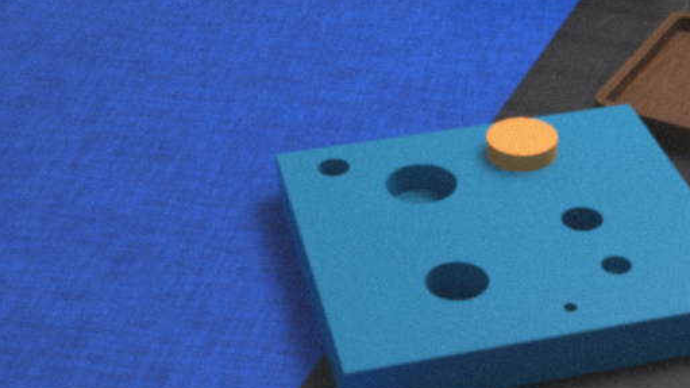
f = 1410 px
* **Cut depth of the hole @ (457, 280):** 0.017 meters
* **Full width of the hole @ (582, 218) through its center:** 0.019 meters
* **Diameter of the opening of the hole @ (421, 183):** 0.033 meters
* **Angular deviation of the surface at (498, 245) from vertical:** 90 deg
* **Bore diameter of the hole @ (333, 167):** 0.015 meters
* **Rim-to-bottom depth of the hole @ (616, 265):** 0.007 meters
